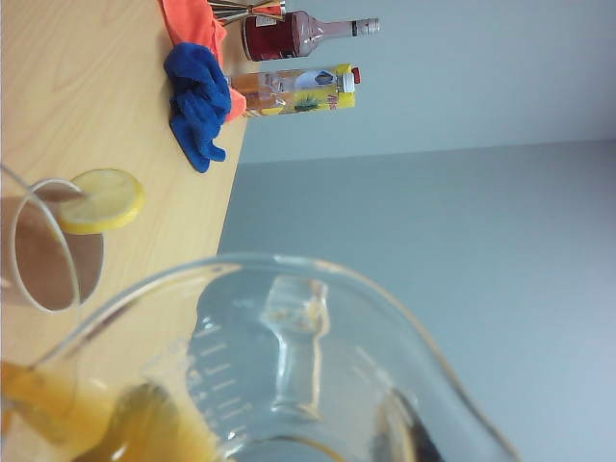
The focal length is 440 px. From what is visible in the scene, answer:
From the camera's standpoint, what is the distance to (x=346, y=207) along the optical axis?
86.14 inches

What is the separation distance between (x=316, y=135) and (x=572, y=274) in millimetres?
1346

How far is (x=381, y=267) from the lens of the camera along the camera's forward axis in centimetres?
192.3

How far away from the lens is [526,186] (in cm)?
209.7

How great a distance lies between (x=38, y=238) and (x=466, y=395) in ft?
4.636

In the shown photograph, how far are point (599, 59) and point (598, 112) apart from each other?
0.965 ft

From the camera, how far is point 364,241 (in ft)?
6.656

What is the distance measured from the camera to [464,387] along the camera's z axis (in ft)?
4.730

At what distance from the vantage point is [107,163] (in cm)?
44.1

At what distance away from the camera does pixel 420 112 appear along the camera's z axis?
215.5 cm

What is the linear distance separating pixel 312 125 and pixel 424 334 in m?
1.202

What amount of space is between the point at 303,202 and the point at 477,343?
1.068 m

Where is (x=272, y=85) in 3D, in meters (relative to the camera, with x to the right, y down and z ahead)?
(-0.075, -0.266, 0.808)

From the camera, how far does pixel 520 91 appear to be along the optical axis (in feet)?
6.680

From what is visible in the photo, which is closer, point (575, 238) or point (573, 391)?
point (573, 391)

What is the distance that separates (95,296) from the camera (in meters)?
0.414

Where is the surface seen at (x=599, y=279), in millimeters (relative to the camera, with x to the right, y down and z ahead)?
(1120, 196, 1724)

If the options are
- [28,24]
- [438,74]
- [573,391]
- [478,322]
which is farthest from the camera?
[438,74]

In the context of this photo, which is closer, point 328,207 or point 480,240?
point 480,240

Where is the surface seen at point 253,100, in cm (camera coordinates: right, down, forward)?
(-11.1, -23.8, 80.8)

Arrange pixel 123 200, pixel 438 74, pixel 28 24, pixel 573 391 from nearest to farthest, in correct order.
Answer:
pixel 123 200 → pixel 28 24 → pixel 573 391 → pixel 438 74

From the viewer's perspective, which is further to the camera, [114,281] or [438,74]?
[438,74]

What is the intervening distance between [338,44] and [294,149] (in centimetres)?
65.8
